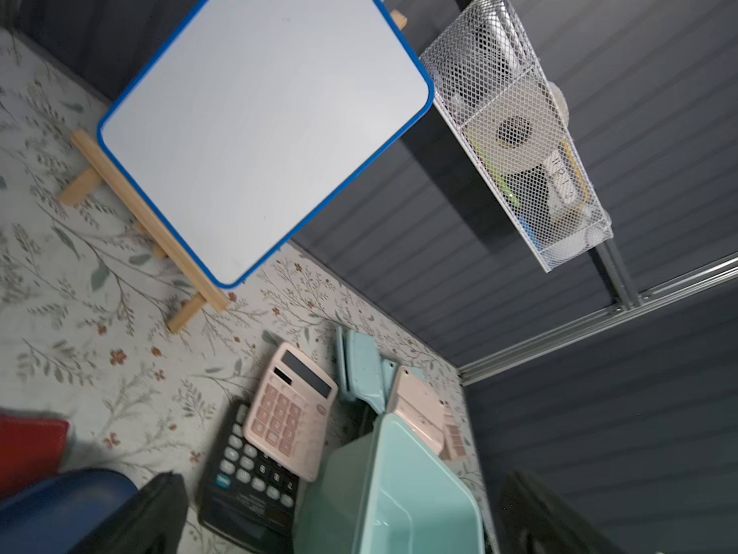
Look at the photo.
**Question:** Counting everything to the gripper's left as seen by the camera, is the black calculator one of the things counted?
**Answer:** Yes

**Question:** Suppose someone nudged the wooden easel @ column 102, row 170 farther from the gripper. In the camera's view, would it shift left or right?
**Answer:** Left

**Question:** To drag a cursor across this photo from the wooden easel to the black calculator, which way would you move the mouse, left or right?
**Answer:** Right

